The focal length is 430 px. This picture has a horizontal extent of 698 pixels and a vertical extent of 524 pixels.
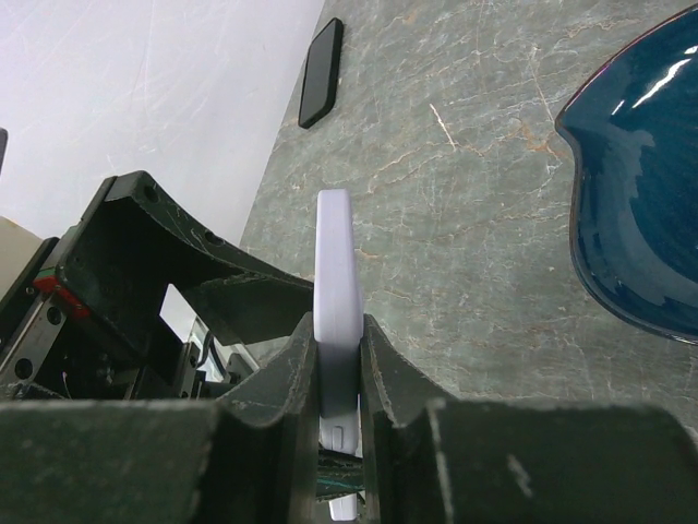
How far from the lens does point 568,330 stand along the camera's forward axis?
24.5 cm

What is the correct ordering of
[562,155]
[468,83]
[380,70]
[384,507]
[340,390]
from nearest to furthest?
[384,507]
[340,390]
[562,155]
[468,83]
[380,70]

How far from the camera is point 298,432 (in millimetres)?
61

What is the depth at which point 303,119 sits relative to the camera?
1.930 feet

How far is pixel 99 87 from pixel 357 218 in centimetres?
45.1

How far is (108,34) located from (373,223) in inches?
19.48

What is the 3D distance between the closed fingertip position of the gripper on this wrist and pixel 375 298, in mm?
242

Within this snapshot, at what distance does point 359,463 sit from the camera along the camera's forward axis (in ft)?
0.495

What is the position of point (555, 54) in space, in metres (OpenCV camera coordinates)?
(0.148, -0.148, 0.299)

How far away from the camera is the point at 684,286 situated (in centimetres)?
19.4

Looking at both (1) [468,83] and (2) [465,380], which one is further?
(1) [468,83]

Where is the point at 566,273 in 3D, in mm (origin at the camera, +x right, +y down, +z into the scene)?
(132, 6, 254)

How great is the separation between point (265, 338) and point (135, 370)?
6.8 cm

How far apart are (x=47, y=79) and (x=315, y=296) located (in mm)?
661

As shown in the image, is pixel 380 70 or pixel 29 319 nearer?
pixel 29 319

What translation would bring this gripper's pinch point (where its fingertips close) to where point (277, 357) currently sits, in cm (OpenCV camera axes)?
(-1.5, 0.2, -4.7)

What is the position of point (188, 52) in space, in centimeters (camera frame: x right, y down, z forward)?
(-24.6, -32.5, 65.4)

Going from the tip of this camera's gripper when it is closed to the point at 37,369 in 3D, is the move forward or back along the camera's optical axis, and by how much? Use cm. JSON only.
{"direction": "back", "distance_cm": 2.0}

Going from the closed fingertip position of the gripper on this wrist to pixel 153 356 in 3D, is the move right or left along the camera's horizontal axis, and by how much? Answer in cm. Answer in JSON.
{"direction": "left", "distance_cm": 8.1}

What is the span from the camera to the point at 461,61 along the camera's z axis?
375 mm

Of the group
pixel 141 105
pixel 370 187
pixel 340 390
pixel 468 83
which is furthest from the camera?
pixel 141 105

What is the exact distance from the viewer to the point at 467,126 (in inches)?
13.79

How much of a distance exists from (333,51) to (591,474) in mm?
614

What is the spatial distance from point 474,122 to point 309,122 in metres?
0.294

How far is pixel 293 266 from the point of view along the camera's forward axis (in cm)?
52.6

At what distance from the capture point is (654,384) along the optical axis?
0.206 m

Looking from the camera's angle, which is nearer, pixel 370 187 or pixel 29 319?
pixel 29 319
